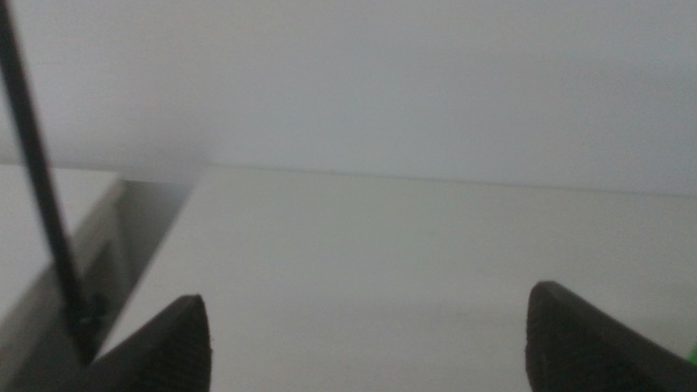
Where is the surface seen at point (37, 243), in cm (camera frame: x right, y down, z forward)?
(-31.8, 4.9, 54.6)

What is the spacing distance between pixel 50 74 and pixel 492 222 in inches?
22.32

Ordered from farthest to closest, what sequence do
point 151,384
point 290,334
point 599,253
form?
point 599,253
point 290,334
point 151,384

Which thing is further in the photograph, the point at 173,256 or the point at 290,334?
the point at 173,256

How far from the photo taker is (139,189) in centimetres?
73.9

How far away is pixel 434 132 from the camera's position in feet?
2.18

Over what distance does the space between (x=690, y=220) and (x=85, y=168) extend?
0.79 meters

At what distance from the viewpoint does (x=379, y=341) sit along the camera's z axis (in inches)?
18.37

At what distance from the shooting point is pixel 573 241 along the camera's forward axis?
1.974 ft

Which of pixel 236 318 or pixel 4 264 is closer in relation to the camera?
pixel 236 318

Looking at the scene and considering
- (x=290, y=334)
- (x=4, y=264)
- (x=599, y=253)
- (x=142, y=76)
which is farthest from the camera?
(x=142, y=76)

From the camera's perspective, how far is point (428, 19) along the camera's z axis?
587mm

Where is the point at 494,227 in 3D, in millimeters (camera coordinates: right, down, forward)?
(174, 37, 620)

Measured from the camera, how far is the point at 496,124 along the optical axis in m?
0.65

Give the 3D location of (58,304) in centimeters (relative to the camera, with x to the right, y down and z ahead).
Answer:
(-28.7, 10.8, 52.9)

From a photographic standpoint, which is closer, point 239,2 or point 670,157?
point 239,2

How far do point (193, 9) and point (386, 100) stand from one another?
24.3 cm

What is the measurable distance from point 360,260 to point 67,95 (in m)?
0.43

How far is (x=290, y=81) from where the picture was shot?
25.08 inches

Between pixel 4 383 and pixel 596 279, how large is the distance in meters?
0.57

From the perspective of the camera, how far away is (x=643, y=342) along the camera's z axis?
8.7 centimetres

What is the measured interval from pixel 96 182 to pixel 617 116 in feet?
2.13

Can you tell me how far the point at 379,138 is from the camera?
672mm
